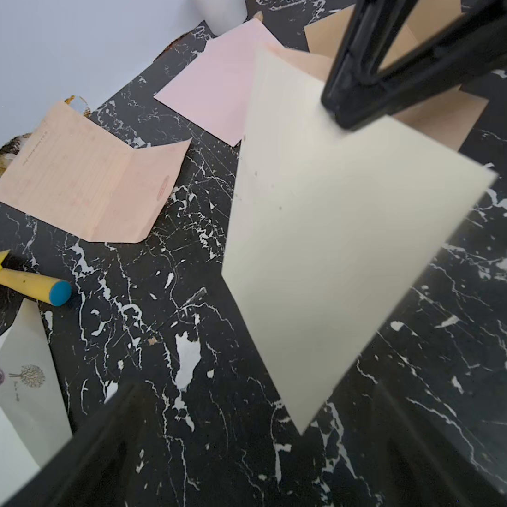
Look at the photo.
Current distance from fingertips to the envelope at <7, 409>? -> 250 mm
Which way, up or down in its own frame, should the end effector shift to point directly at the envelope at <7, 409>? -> down
